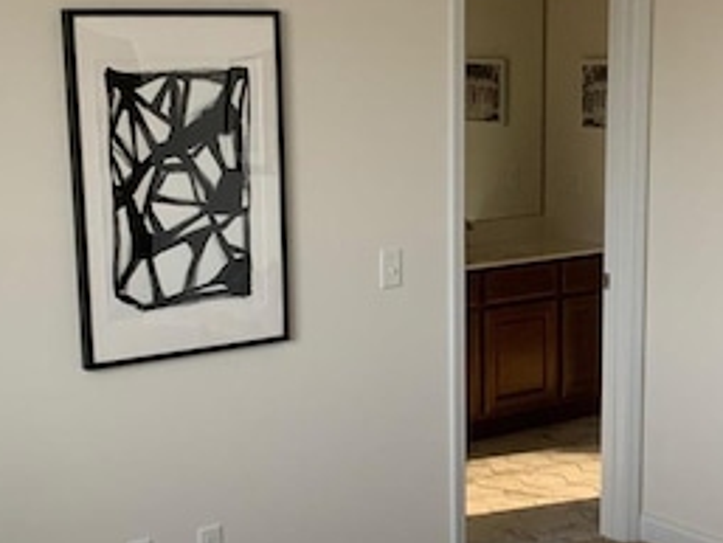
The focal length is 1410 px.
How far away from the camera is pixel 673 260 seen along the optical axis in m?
4.71

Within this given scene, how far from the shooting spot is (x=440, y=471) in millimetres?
4435

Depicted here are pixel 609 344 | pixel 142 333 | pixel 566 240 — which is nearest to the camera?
pixel 142 333

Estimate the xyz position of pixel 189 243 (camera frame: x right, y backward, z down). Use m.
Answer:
(-0.46, -3.82, -0.07)

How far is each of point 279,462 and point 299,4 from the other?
131cm

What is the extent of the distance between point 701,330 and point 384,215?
1203mm

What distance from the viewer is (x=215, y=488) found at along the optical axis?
397 centimetres

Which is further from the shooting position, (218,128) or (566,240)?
(566,240)

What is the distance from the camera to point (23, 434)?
3.62 metres

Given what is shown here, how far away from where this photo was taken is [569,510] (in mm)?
5275

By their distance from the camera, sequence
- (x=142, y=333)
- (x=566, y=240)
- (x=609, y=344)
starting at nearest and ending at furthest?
(x=142, y=333) < (x=609, y=344) < (x=566, y=240)

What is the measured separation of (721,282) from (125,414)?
1991 millimetres

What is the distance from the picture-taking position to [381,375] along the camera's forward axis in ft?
14.0

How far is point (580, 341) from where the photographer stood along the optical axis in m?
6.42

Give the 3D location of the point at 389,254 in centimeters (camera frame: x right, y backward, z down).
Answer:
(8, -422, -5)

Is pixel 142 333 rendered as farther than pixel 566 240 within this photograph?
No

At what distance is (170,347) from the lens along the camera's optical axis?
3.82 meters

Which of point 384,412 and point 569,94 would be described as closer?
point 384,412

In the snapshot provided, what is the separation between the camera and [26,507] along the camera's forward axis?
3.65 m

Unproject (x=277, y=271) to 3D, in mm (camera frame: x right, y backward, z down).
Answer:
(-237, -3973, 1)

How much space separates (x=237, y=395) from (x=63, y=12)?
3.78ft

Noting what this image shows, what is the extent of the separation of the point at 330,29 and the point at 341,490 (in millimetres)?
1364

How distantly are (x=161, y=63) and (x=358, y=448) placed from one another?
131cm
